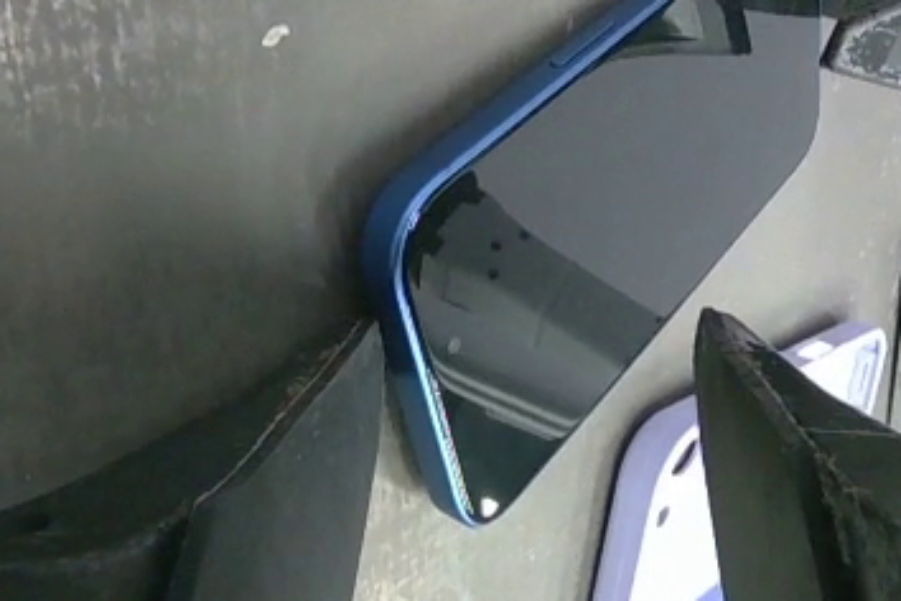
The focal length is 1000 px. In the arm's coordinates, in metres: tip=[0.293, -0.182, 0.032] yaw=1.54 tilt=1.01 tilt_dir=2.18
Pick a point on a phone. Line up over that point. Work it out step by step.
Phone: at (538, 245)
Going straight down, the gripper lands at: (468, 316)
Offset right in the image ≈ 0.018 m
Offset up in the image ≈ 0.007 m
Image right, in the arm's axes = (cos(yaw), sin(yaw)) = (cos(1.54), sin(1.54)) = (0.031, 1.000)
Image up, in the arm's axes = (-sin(yaw), cos(yaw)) = (-1.000, 0.031)
Move = offset right × image right + offset up × image up = 0.018 × (0.031, 1.000) + 0.007 × (-1.000, 0.031) = (-0.006, 0.018) m
Goal = tip + move = (0.293, -0.182) + (-0.006, 0.018) = (0.287, -0.164) m
Length of the move = √((-0.006)² + 0.018²) = 0.019 m
Lined up before moving (within 0.02 m)? 0.019 < 0.02, so yes
